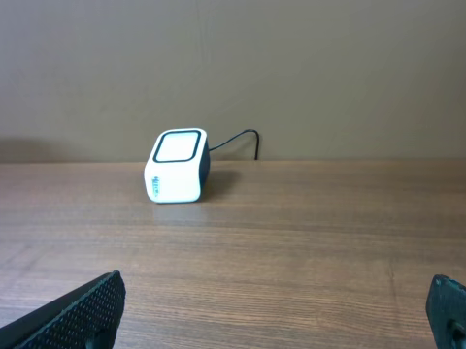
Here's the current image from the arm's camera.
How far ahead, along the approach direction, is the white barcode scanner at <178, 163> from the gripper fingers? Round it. 15 in
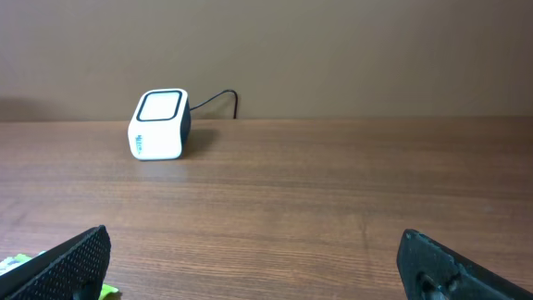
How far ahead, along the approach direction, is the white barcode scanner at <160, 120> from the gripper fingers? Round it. 15 in
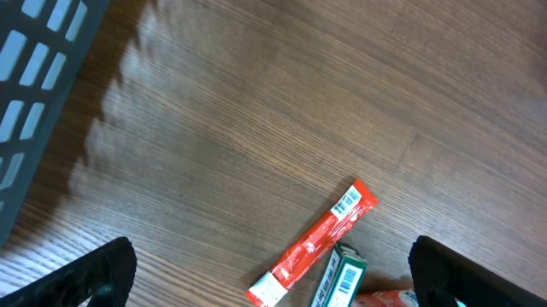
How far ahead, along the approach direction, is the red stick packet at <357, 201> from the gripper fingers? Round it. 6 in
